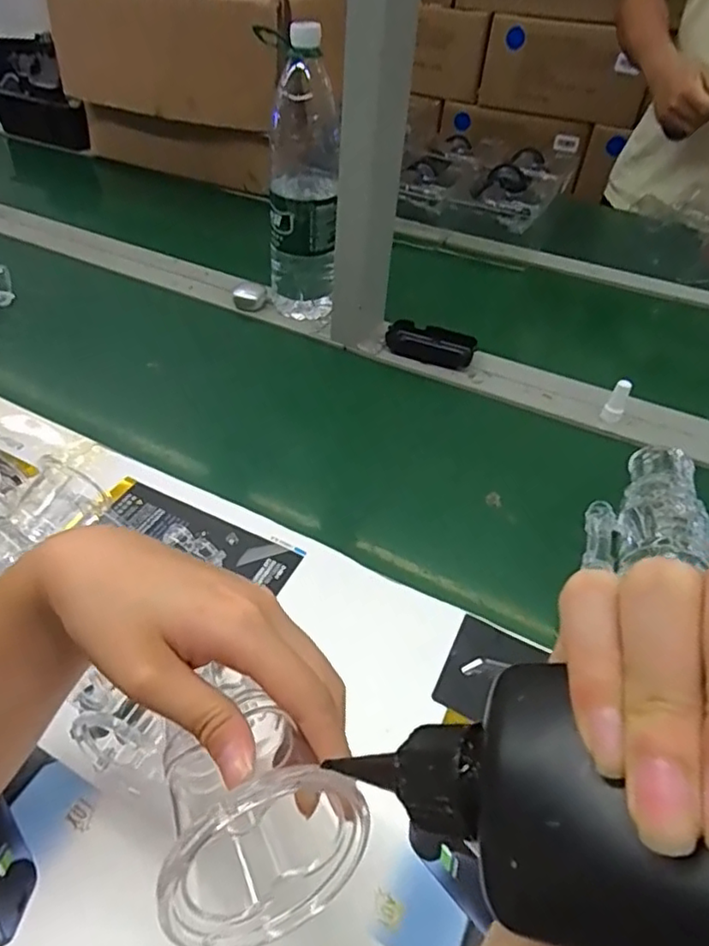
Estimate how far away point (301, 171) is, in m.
0.700
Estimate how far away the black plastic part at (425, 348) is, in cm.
76.9
